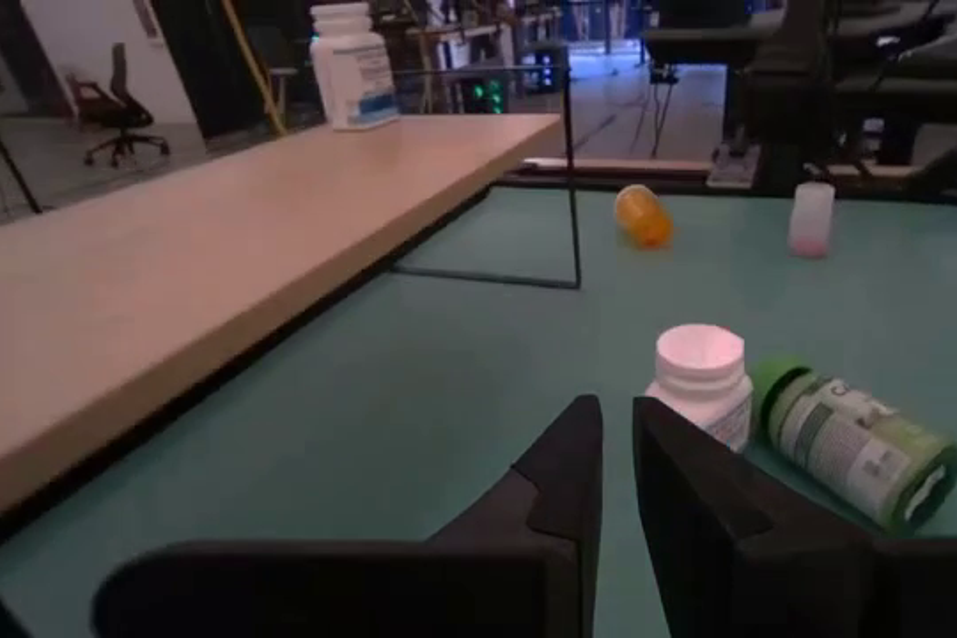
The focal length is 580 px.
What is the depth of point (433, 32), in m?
4.030
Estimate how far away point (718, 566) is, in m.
0.062
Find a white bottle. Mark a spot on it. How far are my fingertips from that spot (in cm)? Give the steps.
Where the fingertips would meet: at (618, 424), depth: about 11.0 cm
White bottle: at (704, 387), depth: about 24.8 cm
Forward = object depth - fingertip depth = 24.8 - 11.0 = 13.8 cm
Right of the fingertips: about 5.0 cm
Down from the fingertips: about 0.8 cm
Total distance = sqrt(forward^2 + right^2 + down^2) = sqrt(13.8^2 + 5.0^2 + 0.8^2) = 14.7 cm
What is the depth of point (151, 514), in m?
0.306
